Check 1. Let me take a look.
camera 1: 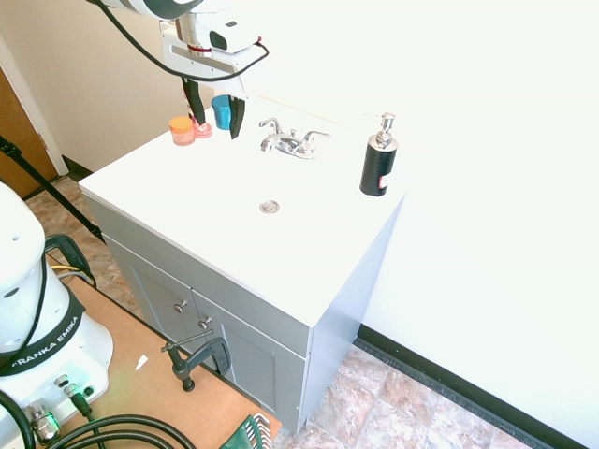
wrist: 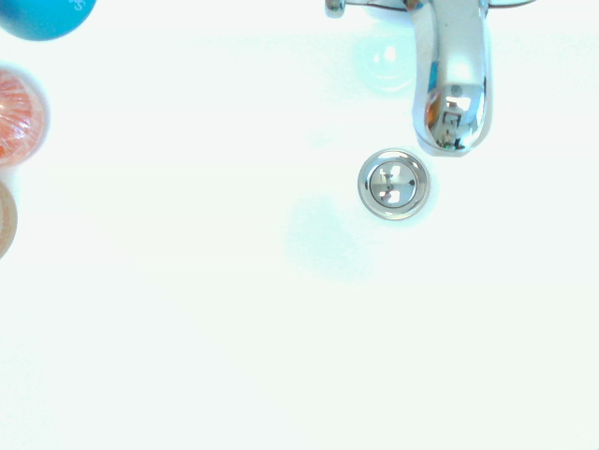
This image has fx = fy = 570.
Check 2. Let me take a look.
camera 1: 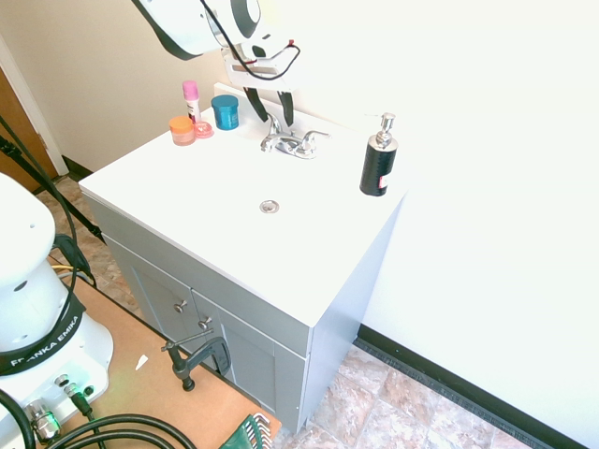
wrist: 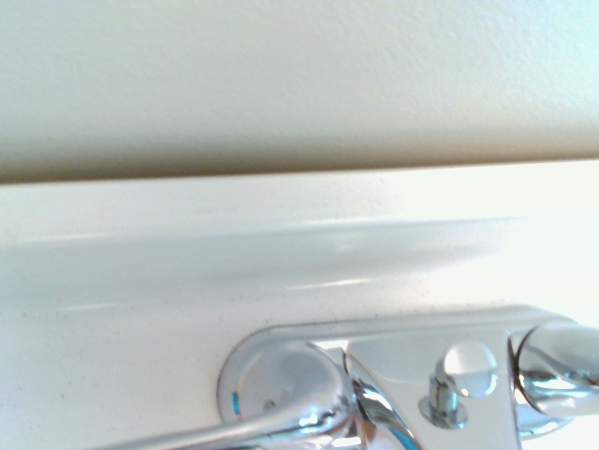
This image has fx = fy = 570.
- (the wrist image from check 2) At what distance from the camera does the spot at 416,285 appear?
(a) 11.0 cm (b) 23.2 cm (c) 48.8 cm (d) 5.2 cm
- (b)
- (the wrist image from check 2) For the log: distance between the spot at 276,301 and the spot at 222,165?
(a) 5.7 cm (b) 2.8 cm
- (a)
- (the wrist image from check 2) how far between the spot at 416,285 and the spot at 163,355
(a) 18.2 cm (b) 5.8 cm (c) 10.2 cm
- (c)
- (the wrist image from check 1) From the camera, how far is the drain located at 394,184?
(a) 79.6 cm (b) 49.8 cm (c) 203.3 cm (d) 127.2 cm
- (b)
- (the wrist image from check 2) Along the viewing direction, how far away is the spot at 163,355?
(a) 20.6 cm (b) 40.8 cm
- (a)
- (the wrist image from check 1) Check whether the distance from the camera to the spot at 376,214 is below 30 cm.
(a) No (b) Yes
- (a)
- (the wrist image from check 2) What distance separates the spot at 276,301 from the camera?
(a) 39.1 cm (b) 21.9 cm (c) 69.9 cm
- (b)
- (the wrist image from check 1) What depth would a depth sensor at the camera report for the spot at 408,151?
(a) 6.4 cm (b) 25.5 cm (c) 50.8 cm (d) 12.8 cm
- (c)
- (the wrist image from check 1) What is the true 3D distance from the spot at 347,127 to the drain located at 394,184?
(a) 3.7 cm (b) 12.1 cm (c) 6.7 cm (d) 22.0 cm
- (c)
